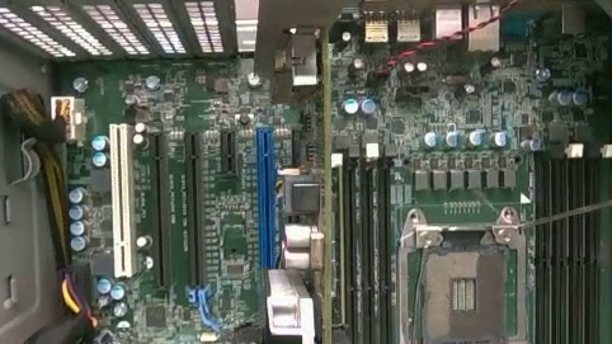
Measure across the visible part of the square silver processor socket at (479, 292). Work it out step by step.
Real size ≈ 7.7 cm
Endpoints: (399, 294), (525, 292)
Apparent size = √((525 − 399)² + (294 − 292)²) = 126 px
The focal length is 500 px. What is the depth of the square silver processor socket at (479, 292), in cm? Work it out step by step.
Distance from the camera = focal length × real size / apparent size = 500 × 7.7 / 126 = 30.6 cm
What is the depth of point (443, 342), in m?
0.295
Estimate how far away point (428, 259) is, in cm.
29.4
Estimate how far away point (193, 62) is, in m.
0.290
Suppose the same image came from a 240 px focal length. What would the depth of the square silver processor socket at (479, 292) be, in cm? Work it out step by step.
Distance from the camera = focal length × real size / apparent size = 240 × 7.7 / 126 = 14.7 cm
